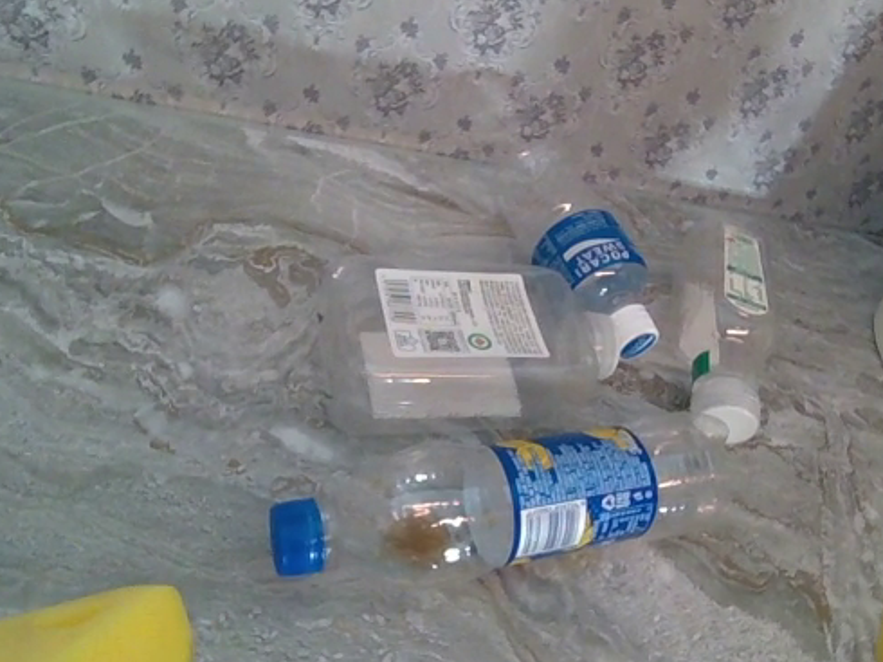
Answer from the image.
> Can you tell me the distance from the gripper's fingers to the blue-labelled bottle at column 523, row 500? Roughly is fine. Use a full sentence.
The separation between the fingertips and the blue-labelled bottle at column 523, row 500 measures 8 in.
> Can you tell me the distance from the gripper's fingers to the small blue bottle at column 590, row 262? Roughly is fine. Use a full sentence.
The separation between the fingertips and the small blue bottle at column 590, row 262 measures 14 in.
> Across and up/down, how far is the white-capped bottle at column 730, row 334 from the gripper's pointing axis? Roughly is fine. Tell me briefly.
Shift 5 in right and 4 in down.
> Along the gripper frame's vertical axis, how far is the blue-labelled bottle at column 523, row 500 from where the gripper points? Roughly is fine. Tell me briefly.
Move the gripper 4 in down.
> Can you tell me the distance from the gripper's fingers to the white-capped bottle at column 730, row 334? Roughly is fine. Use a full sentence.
The separation between the fingertips and the white-capped bottle at column 730, row 334 measures 15 in.
